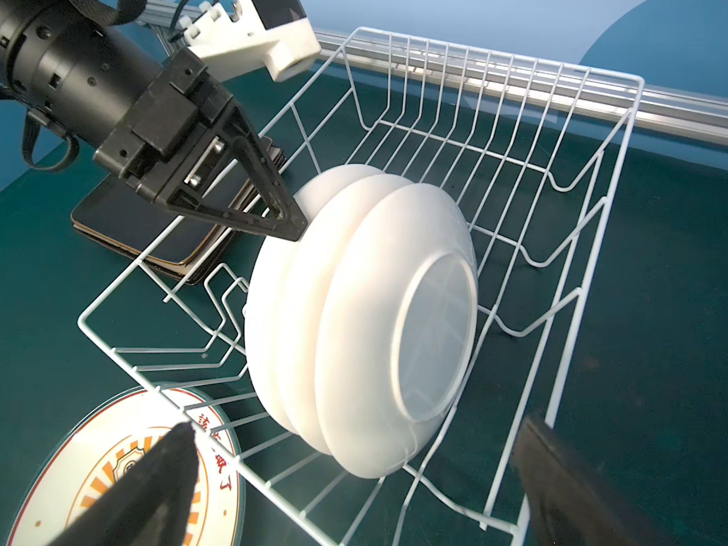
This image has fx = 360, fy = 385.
**How far does the green table near <722, 327> lie from the point of view of this shot, in cm? A rough figure will do. Write numbers in words.**
Thirty-five centimetres.

**Less than 70 centimetres from the camera: is that where the dish rack near <471, 106> is? (Y/N)**
Y.

**how far between the green table near <722, 327> and the spot at <94, 350>
(in cm) A rough figure will do. Write numbers in words.**
Sixty-three centimetres.

**Is the spot at <715, 133> less than 60 centimetres from the camera? (Y/N)**
Y.

**The spot at <94, 350> is how far from the camera, in cm? A rough figure will do. Write numbers in words.**
Forty centimetres.

**The spot at <221, 258> and the spot at <103, 526>: which one is nearer to the camera?**
The spot at <103, 526>.

**Which of these two is further from the camera: the spot at <130, 126>, the spot at <63, 456>?**
The spot at <63, 456>.

**Checking: how far is the spot at <44, 487> from my camera right now, in cm? A rough figure will do. Write numbers in words.**
Thirty-two centimetres.

